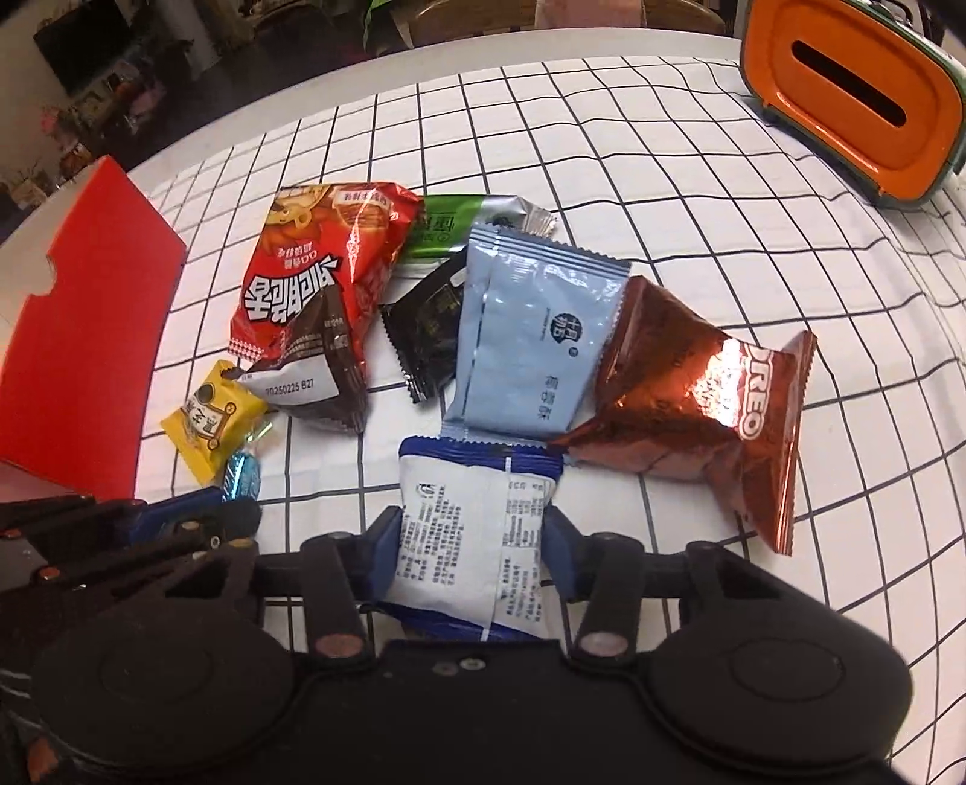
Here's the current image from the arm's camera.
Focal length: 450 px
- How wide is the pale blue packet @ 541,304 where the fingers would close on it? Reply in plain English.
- The pale blue packet @ 541,304 has a width of 5.4cm.
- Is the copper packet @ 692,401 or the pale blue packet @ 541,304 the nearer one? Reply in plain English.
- Comparing the copper packet @ 692,401 and the pale blue packet @ 541,304, the smaller distance from the camera belongs to the copper packet.
